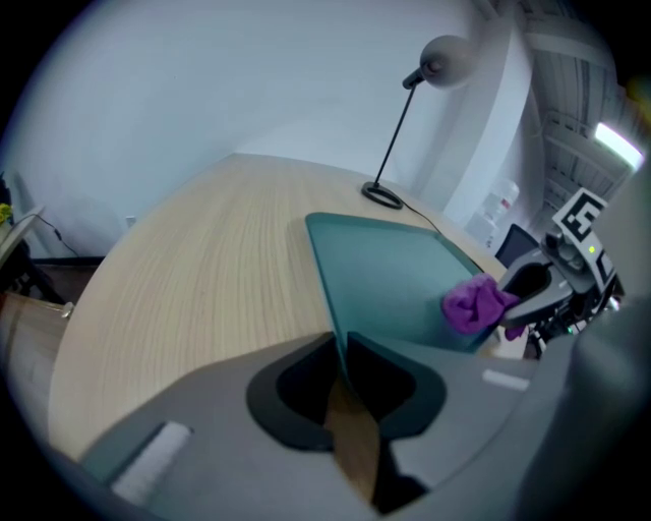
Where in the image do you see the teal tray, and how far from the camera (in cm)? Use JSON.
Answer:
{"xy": [393, 274], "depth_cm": 18.8}

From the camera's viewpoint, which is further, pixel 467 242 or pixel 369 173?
pixel 369 173

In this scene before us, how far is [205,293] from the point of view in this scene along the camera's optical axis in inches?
4.37

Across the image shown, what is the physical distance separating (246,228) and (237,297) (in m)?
0.107

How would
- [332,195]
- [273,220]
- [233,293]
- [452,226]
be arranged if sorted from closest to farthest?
[233,293]
[273,220]
[332,195]
[452,226]

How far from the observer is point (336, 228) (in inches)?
9.44

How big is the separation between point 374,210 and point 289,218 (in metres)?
0.221

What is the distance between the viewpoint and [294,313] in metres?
0.121

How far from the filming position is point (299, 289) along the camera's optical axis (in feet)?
0.460

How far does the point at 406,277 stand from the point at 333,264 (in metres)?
0.101

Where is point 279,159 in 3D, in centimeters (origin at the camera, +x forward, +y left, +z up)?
(60.4, 21.3, 45.3)

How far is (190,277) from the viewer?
11.6 cm

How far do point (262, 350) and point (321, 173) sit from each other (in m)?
0.583

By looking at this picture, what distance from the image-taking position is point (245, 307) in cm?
11.3

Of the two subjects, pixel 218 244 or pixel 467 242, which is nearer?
pixel 218 244

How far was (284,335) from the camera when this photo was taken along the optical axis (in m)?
0.106

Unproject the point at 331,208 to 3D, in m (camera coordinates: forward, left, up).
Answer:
(0.297, -0.009, 0.103)

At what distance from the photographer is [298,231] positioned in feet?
0.688
